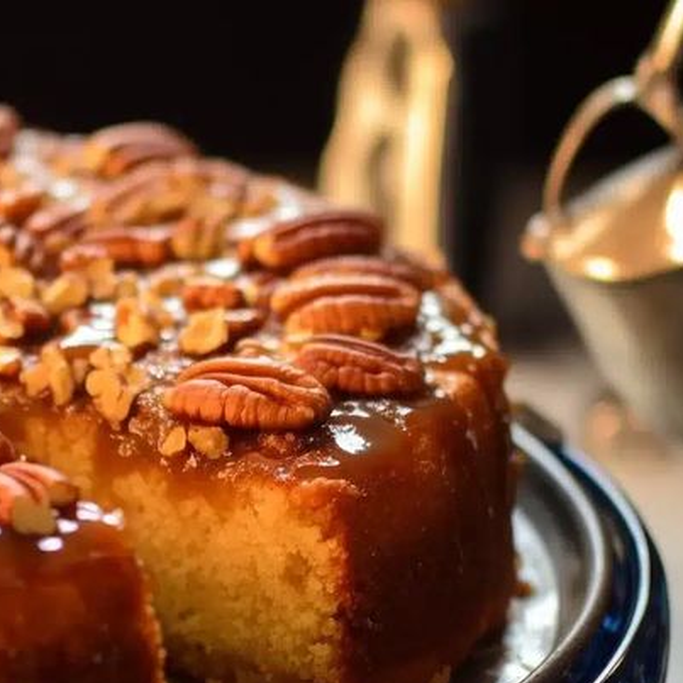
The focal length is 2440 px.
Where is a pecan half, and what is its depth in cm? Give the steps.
Position in the image: (248, 395)
Edge pixels: (168, 390), (331, 400)
Apparent size = sqrt((331 - 168)^2 + (400 - 390)^2) = 163 px
True size: about 3.2 cm
Depth = focal length * true size / apparent size = 2440 * 3.2 / 163 = 47.9 cm
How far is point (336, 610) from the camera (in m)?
0.468
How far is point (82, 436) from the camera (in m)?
0.506
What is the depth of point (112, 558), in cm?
43.1
